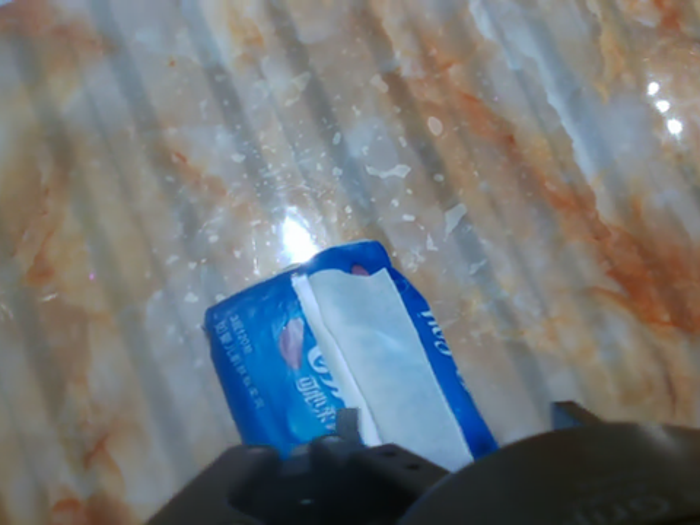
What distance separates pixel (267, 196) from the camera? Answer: 35.4 cm
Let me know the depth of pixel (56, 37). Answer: 35.7 cm
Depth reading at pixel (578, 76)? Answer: 38.3 cm
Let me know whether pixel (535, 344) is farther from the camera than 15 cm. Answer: yes
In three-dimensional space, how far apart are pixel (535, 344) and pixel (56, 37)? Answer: 30.7 cm
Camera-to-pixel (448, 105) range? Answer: 37.2 cm
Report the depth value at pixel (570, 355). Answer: 35.5 cm
